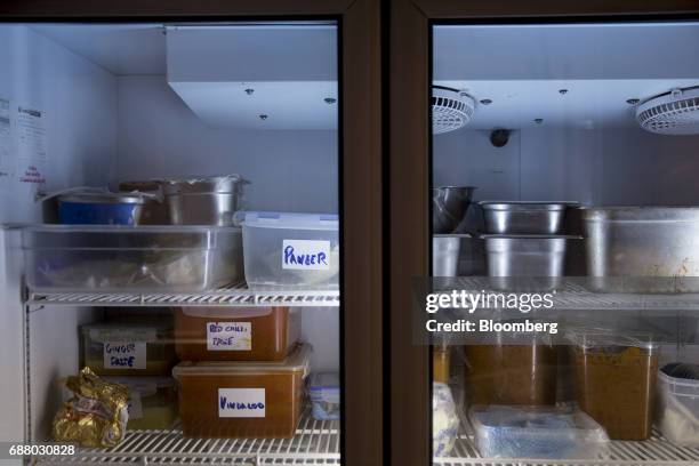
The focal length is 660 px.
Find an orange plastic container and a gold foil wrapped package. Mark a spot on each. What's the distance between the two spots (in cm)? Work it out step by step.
Orange plastic container: at (242, 396), depth ≈ 108.6 cm
Gold foil wrapped package: at (93, 411), depth ≈ 104.2 cm
Offset in the image plane ≈ 22.8 cm
Depth offset = 108.6 − 104.2 = 4.4 cm
Distance = √(offset in the image plane² + depth offset²) = √(22.8² + 4.4²) = 23.2 cm
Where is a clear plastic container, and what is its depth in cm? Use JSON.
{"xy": [131, 259], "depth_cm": 102.5}
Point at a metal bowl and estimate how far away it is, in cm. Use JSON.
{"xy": [449, 207], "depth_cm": 106.0}
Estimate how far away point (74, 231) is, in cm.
100.1
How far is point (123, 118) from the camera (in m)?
1.188
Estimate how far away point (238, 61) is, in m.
0.965
